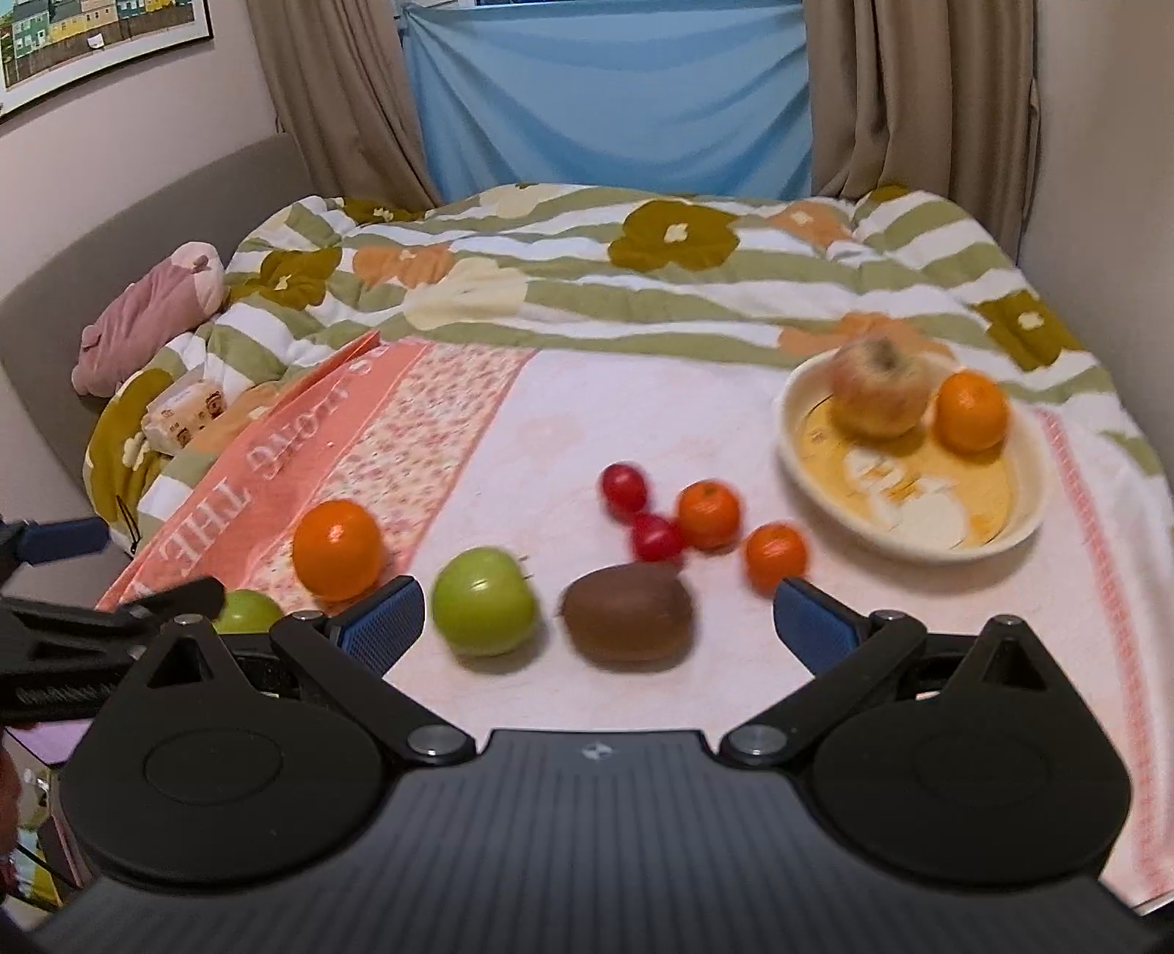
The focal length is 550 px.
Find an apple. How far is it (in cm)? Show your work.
Pixel: (483, 597)
Endpoints: (459, 555), (504, 653)
Size in the image = √((504 - 459)² + (653 - 555)²) = 108 px
True size ≈ 5.3 cm
Distance = focal length · true size / size in the image = 550 · 5.3 / 108 = 27.0 cm
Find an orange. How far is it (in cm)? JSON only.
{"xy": [336, 538], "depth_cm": 28.4}
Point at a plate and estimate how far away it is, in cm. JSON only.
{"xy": [1025, 448], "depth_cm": 29.3}
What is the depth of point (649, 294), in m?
0.878
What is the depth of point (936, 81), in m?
0.861
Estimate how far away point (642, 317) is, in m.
0.850
